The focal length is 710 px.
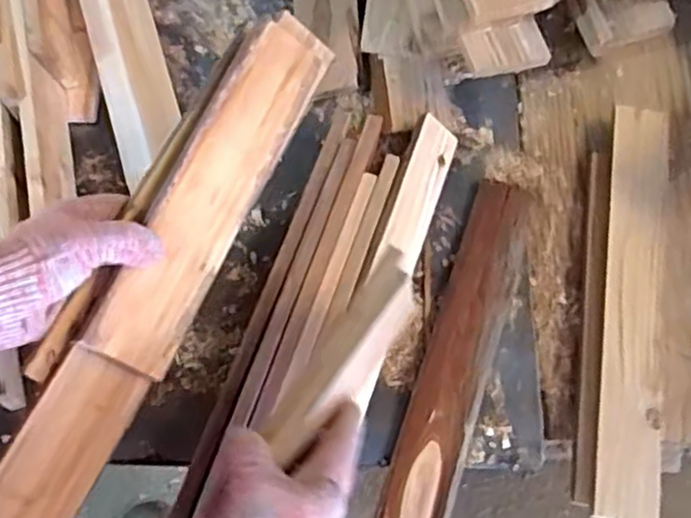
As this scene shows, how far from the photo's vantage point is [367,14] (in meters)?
0.78

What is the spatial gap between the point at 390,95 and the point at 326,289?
0.23 metres

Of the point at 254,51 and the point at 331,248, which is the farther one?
the point at 331,248

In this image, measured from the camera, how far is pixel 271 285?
2.125ft

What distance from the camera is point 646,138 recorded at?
2.397ft

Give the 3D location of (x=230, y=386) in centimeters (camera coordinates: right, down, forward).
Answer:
(-9.9, 10.9, 60.5)

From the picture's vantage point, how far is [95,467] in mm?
463

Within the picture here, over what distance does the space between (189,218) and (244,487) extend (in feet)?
0.63

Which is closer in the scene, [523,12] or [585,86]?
[523,12]

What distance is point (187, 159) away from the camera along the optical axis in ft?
1.69

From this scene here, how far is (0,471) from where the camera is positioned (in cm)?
43.3

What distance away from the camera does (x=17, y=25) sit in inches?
26.47

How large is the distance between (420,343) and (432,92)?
26.9 cm

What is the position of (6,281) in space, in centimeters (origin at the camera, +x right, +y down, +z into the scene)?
(-20.3, 1.4, 41.9)

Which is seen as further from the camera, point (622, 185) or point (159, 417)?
point (622, 185)

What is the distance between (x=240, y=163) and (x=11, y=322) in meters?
0.20

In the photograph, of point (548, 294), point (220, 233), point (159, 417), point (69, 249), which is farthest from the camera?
point (548, 294)

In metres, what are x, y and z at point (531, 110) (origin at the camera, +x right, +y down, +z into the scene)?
(0.197, -0.157, 0.781)

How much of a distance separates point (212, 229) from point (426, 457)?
0.910 feet

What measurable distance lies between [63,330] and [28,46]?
0.33 m

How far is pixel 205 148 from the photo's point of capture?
51.9 cm

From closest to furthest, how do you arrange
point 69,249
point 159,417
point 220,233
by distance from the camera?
1. point 69,249
2. point 220,233
3. point 159,417

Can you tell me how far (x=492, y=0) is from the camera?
0.68 m
